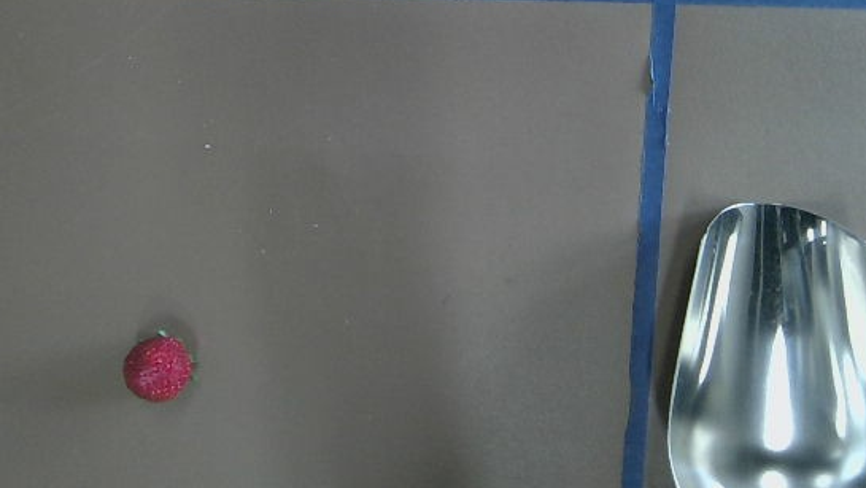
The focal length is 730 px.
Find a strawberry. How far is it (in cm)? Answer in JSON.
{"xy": [156, 366], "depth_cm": 35.2}
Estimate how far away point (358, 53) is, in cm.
35.5
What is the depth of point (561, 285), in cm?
34.9
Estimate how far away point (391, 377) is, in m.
0.36
